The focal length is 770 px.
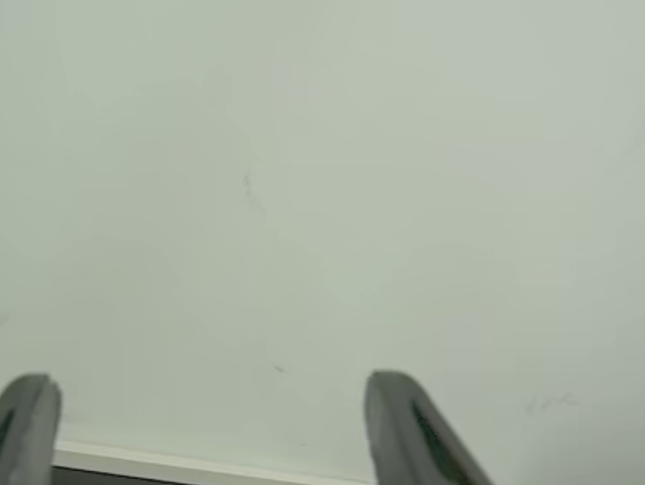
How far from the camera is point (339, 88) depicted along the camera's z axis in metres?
0.613

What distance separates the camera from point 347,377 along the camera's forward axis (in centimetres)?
73.1

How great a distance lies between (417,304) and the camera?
712 millimetres

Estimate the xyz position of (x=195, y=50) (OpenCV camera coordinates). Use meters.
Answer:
(-0.096, -0.144, 0.575)

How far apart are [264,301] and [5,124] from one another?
0.869 feet

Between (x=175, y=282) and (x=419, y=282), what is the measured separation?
21.5 cm

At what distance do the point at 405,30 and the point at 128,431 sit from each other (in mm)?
430

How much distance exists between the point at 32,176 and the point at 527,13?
15.78 inches

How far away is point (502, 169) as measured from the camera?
0.672 metres

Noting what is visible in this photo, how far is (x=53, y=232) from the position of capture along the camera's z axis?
1.998ft

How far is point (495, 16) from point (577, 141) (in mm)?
131

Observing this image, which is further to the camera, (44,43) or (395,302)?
(395,302)

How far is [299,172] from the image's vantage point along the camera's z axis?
2.078ft

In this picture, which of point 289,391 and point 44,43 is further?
point 289,391

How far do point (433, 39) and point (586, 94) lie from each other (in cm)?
13.8

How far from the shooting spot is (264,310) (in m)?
0.682

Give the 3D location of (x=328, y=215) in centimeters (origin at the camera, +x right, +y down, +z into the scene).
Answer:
(0.3, -2.2, 65.5)

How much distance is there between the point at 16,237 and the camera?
60.3cm

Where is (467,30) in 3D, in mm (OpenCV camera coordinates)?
(106, -160, 616)

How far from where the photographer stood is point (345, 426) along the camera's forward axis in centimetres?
75.7
